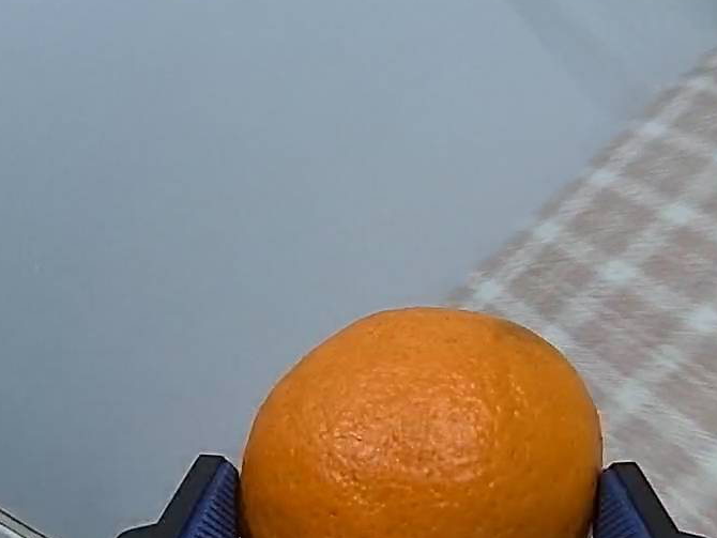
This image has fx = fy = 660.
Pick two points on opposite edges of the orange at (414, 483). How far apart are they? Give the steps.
True size ~ 5.9 cm
Edge pixels: (240, 475), (595, 493)
Size in pixels = sqrt((595 - 240)**2 + (493 - 475)**2) = 355 px
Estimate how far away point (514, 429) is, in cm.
9.8
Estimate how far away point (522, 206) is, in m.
0.321
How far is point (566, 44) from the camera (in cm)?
29.7
